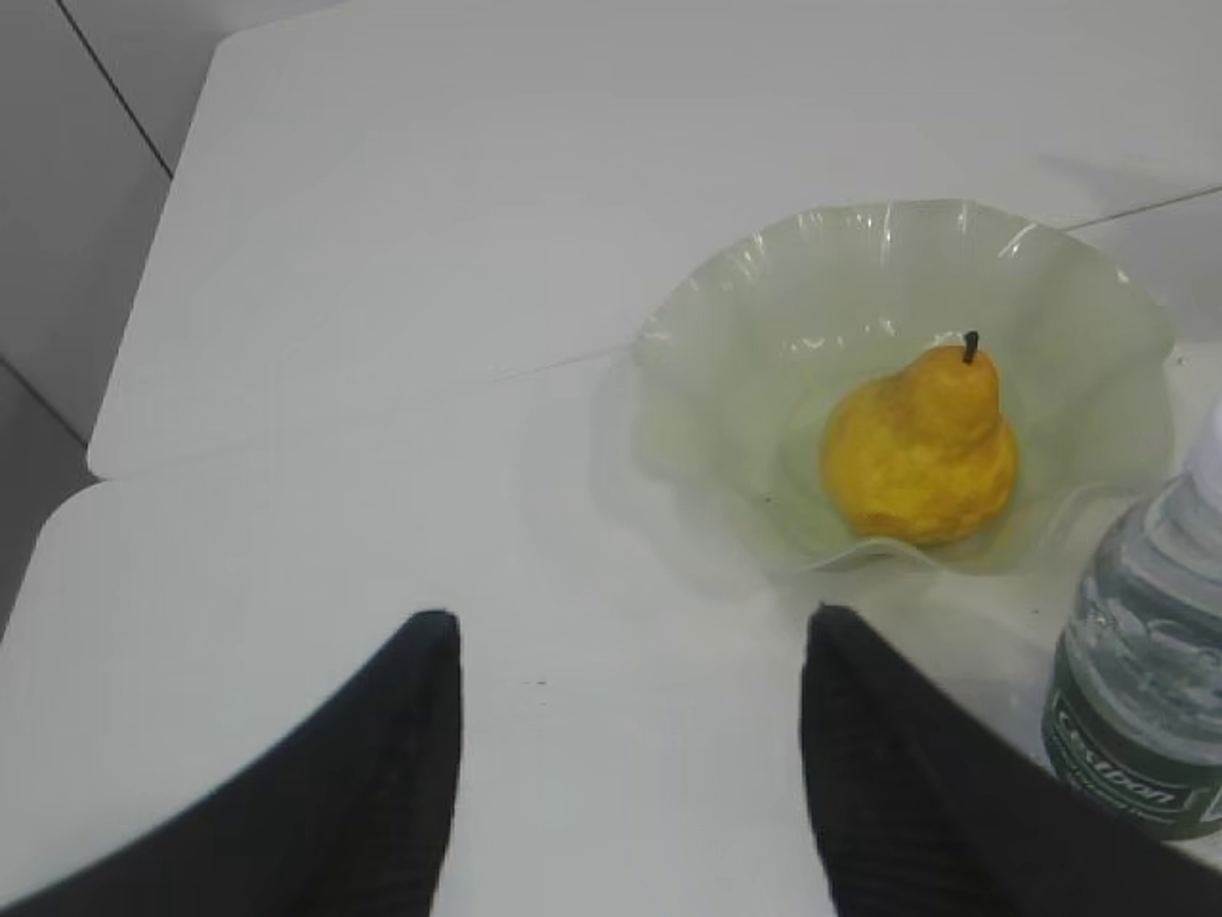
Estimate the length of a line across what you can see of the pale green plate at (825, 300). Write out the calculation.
True span ≈ 20.6 cm
Opposite edges: (642, 385), (1163, 385)
Span in the image = 1163 - 642 = 521 px
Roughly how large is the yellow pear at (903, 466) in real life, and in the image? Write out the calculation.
True span ≈ 6.8 cm
Opposite edges: (835, 502), (1000, 415)
Span in the image = sqrt((1000 - 835)^2 + (502 - 415)^2) = 187 px
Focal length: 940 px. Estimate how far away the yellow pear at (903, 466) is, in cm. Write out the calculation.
Distance from the camera = focal length * true span / span in the image = 940 * 6.8 / 187 = 34.2 cm
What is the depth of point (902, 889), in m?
0.09
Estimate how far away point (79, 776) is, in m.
0.40
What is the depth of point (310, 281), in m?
0.62
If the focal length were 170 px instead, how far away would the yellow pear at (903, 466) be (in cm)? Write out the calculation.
Distance from the camera = focal length * true span / span in the image = 170 * 6.8 / 187 = 6.2 cm
